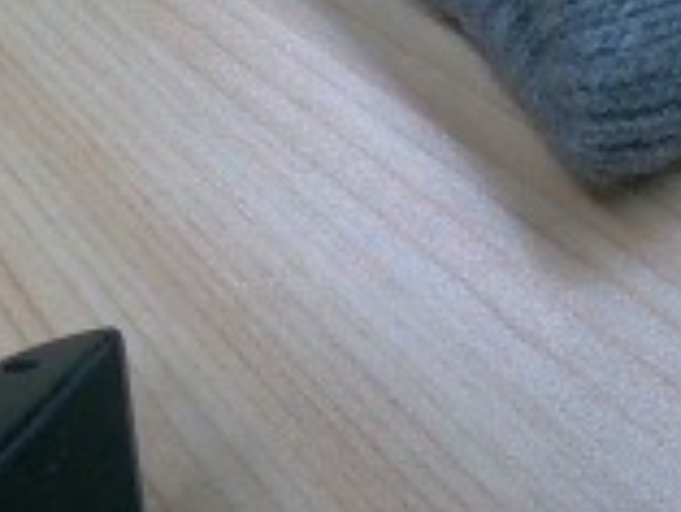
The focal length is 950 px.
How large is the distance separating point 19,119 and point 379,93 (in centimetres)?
4.8

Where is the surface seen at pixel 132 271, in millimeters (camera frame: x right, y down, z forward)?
(-25, 2, 119)

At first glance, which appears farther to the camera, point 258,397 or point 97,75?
point 97,75

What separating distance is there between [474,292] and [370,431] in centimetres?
2.1

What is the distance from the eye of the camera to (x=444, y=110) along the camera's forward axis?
0.417 ft

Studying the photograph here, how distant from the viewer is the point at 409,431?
10.5 centimetres

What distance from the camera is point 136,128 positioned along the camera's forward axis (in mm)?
131

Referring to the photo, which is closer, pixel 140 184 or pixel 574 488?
pixel 574 488

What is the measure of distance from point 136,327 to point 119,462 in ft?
0.106

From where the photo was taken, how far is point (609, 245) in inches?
4.48

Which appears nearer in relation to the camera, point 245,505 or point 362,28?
point 245,505

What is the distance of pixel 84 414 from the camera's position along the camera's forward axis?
79 mm

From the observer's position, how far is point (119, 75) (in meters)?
0.136

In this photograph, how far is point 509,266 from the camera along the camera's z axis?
114 millimetres

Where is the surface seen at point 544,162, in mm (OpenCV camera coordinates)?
(27, -12, 121)

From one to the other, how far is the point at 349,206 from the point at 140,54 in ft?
0.130

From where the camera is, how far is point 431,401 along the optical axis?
10.6 centimetres

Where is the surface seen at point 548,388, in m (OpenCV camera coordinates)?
(0.024, 0.015, 0.105)

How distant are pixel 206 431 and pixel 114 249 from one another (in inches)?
1.09

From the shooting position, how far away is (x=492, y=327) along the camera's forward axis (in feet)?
0.361

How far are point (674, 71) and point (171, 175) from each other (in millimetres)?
64
